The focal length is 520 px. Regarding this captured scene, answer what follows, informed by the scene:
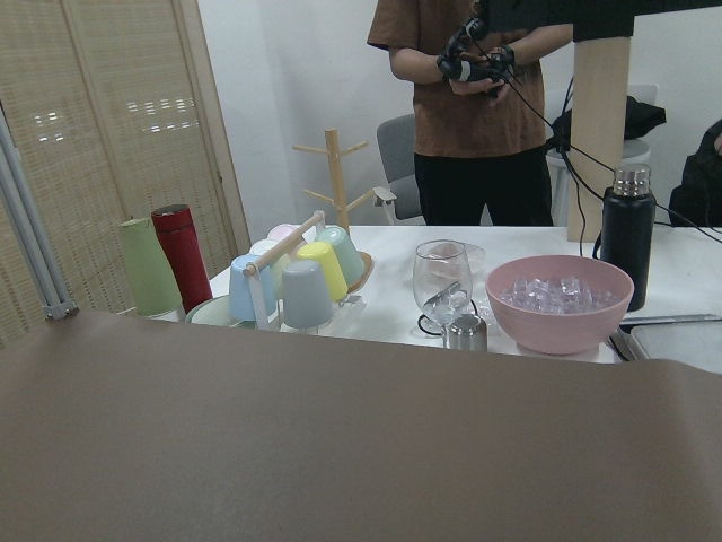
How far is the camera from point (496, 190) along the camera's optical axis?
4.999ft

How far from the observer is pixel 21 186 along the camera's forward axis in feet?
2.447

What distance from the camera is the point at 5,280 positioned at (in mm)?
1237

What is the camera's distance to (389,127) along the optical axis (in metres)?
2.141

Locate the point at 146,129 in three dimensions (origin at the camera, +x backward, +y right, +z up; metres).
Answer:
(-1.666, -0.685, 0.460)

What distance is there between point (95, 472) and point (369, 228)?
0.948m

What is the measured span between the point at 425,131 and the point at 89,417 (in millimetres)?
1189

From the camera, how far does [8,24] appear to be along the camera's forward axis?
1202 millimetres

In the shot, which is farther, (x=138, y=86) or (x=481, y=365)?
(x=138, y=86)

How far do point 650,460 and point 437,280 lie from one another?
293 millimetres

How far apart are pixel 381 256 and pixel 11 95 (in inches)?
36.79

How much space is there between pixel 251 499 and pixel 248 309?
1.232 ft

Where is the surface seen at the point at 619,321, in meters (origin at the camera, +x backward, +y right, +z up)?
(-0.692, 0.340, -0.062)

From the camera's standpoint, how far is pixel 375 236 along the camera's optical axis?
1295 millimetres

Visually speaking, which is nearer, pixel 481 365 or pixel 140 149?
pixel 481 365

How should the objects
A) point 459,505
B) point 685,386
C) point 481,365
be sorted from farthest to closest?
point 481,365 → point 685,386 → point 459,505

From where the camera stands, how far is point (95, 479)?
0.489 meters

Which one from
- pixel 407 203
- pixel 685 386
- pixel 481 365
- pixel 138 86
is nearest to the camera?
pixel 685 386

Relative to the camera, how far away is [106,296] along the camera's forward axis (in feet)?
5.002

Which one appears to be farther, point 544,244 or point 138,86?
point 138,86

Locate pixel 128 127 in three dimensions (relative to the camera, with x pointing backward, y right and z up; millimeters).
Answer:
(-1600, -713, 449)

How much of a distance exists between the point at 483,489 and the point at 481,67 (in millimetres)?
1065

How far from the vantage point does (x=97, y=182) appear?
1494 mm
